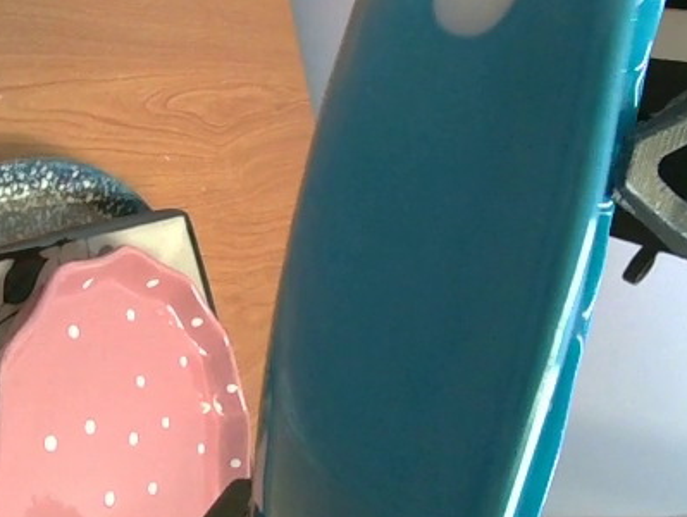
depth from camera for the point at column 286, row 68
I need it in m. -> 0.715
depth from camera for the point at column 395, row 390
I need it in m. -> 0.060
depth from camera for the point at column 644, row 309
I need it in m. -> 0.738
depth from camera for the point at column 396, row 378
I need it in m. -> 0.060
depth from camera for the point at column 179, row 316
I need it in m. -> 0.383
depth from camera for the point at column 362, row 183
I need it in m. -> 0.064
